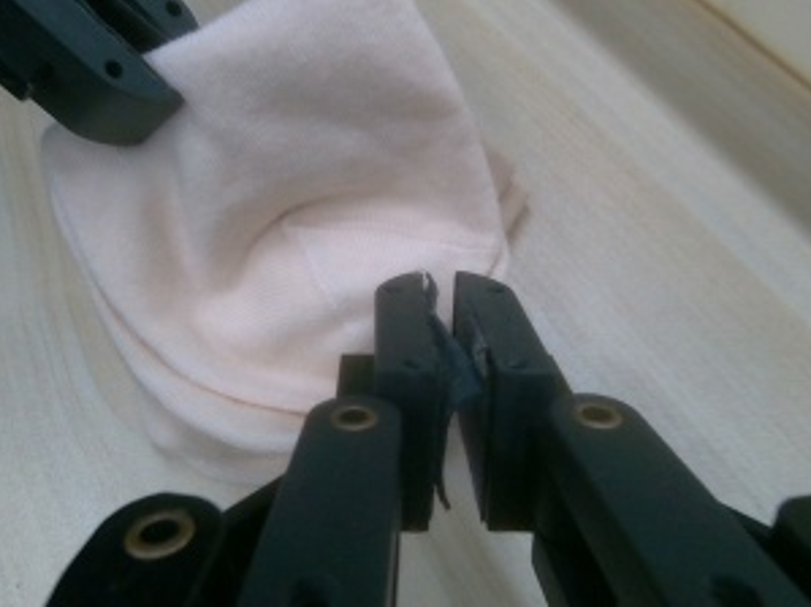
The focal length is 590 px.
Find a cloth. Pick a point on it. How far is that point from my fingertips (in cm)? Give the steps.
Where the fingertips would meet: at (430, 316), depth: about 11.2 cm
Cloth: at (307, 191), depth: about 10.4 cm
Ahead = object depth - fingertip depth = 10.4 - 11.2 = -0.8 cm
Right of the fingertips: about -2.2 cm
Down from the fingertips: about -2.2 cm
Total distance = sqrt(ahead^2 + right^2 + down^2) = sqrt((-0.8)^2 + (-2.2)^2 + (-2.2)^2) = 3.2 cm
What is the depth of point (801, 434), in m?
0.11
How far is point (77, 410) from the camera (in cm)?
14.0
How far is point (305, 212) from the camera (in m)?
0.11
